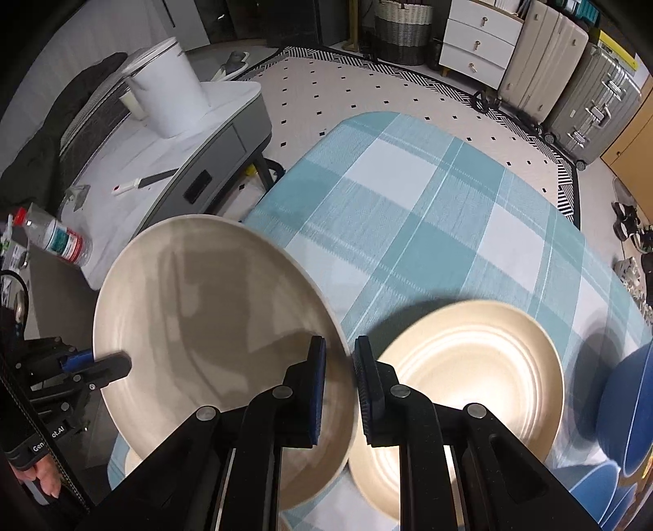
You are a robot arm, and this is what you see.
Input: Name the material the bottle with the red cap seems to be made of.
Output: Clear plastic
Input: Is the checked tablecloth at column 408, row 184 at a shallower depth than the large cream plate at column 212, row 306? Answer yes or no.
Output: No.
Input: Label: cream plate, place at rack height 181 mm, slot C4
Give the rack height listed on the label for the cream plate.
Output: 181 mm
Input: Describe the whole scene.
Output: A black gripper is held over a table with a blue and white checked cloth, where there are cream plates and blue bowls or cups. Behind it are a grey and white side table holding a white container and a knife, a dotted rug with a dark border, a white drawer unit and two suitcases. Some shoes are on the floor to the right.
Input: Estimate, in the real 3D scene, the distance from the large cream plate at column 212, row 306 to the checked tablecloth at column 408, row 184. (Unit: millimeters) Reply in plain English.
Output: Measured in 3D, the distance from the large cream plate at column 212, row 306 to the checked tablecloth at column 408, row 184 is 205 millimetres.
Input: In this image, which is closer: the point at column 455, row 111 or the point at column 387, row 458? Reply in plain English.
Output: Of the point at column 387, row 458 and the point at column 455, row 111, the one nearer the lens is the point at column 387, row 458.
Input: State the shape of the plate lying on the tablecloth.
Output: Round
